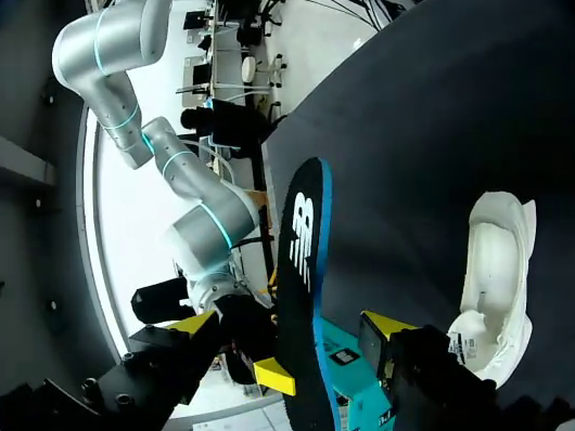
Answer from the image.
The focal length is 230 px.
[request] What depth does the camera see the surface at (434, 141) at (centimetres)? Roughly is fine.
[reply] Roughly 29 centimetres.
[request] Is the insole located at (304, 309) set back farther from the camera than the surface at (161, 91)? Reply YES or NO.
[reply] NO.
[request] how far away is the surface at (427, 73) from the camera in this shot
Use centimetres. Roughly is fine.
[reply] Roughly 26 centimetres.
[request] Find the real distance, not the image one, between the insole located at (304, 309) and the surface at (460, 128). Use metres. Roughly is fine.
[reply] Roughly 0.32 metres.
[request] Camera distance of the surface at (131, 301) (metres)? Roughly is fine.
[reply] Roughly 1.72 metres.
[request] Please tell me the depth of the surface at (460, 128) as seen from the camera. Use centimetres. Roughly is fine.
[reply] Roughly 24 centimetres.
